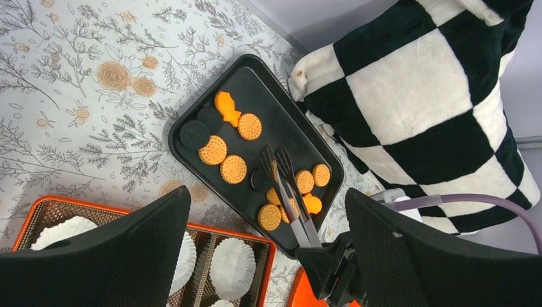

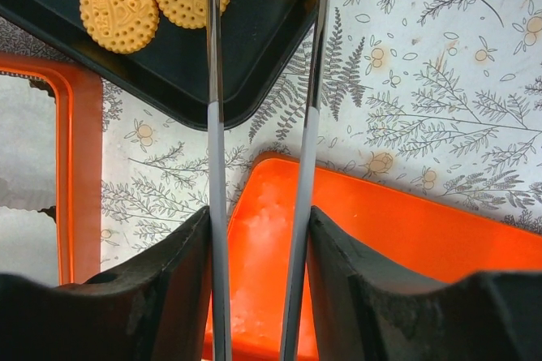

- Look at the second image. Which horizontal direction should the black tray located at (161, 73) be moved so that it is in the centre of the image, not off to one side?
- Right.
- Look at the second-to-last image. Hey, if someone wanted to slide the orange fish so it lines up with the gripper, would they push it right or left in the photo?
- Right.
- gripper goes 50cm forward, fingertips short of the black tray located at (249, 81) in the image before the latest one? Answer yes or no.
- No.
